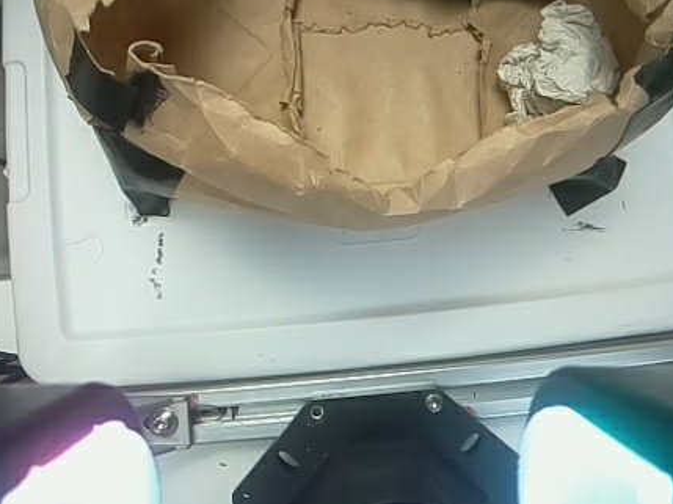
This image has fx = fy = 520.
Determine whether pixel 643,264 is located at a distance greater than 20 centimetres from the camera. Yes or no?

Yes

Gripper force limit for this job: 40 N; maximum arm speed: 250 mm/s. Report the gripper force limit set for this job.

The gripper force limit is 40 N.

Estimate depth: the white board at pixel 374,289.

28.1 centimetres

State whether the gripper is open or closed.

Open

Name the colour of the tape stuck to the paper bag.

Black

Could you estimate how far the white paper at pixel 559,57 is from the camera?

25.2 centimetres

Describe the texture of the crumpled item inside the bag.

It is heavily wrinkled, with many irregular folds and creases.

